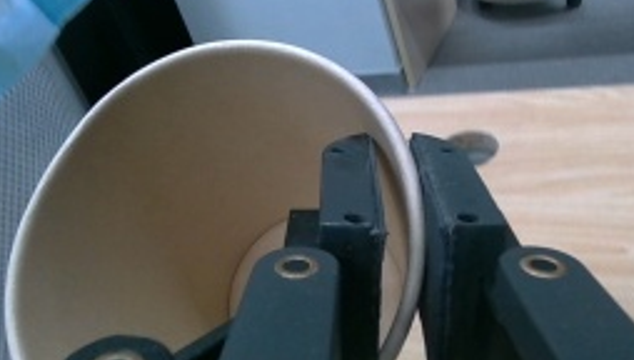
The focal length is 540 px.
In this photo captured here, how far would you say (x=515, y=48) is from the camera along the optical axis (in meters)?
1.705

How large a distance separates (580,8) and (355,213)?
6.540 feet

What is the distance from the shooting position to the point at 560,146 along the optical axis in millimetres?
390

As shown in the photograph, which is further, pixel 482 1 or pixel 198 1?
pixel 482 1

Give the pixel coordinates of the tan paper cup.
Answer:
(190, 221)

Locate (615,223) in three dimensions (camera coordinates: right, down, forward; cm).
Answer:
(18.0, 2.6, 31.9)

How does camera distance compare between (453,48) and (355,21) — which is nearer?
(355,21)

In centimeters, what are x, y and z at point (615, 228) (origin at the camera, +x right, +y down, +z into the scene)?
(17.8, 2.9, 31.6)

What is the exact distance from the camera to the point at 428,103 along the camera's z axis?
0.497 m

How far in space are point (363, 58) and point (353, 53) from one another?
0.119 ft

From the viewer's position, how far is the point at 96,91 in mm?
1747

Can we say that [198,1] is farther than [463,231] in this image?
Yes

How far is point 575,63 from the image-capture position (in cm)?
151.8

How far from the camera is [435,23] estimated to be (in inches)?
73.67

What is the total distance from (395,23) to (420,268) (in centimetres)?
162.5

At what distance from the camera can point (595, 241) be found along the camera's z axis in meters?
0.314

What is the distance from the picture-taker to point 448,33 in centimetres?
195.4

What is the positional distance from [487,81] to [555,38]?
291 mm
